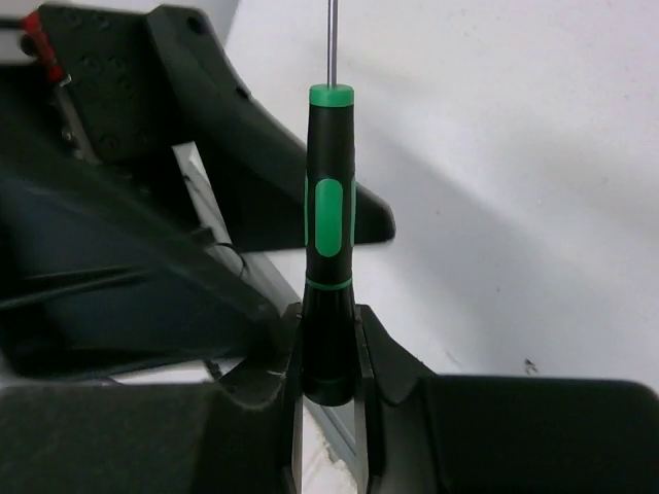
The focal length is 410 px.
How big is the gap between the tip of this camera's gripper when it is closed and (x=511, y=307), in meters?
0.180

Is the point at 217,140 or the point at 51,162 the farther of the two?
the point at 217,140

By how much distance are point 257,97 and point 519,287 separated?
391mm

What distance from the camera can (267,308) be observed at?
0.091m

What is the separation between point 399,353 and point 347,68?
14.42 inches

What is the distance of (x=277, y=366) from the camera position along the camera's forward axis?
0.294 ft

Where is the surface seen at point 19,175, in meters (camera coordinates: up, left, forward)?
(0.017, 0.073, 0.093)

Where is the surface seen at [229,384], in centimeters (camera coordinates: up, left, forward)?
(-2.6, 2.1, 7.9)

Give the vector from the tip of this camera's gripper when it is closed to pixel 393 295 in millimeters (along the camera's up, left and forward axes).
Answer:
(-16, -53, 201)

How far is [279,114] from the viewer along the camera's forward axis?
1.563 ft

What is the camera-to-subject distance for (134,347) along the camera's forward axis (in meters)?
0.103

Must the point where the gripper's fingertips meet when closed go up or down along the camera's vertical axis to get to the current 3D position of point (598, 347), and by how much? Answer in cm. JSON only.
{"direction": "down", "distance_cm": 3.5}

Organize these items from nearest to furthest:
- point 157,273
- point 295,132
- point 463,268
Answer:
point 157,273 → point 463,268 → point 295,132

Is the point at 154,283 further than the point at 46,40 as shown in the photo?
No

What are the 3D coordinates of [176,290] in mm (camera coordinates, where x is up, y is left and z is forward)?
(-9, 36, 91)

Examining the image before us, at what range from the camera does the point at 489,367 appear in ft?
0.943

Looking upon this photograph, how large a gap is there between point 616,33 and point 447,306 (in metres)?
0.205

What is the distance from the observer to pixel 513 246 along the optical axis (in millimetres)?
279

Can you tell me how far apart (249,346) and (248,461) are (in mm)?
37

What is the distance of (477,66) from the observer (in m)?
0.302

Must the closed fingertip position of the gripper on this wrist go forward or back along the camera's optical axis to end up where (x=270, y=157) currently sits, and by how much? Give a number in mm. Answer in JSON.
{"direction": "forward", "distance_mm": 20}

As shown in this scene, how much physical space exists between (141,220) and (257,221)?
9.4 centimetres

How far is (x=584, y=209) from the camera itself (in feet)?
0.816

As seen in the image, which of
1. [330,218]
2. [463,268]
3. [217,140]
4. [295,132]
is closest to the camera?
[330,218]

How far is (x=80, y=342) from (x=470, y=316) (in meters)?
0.256

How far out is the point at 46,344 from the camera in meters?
0.107

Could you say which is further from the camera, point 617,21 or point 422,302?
point 422,302
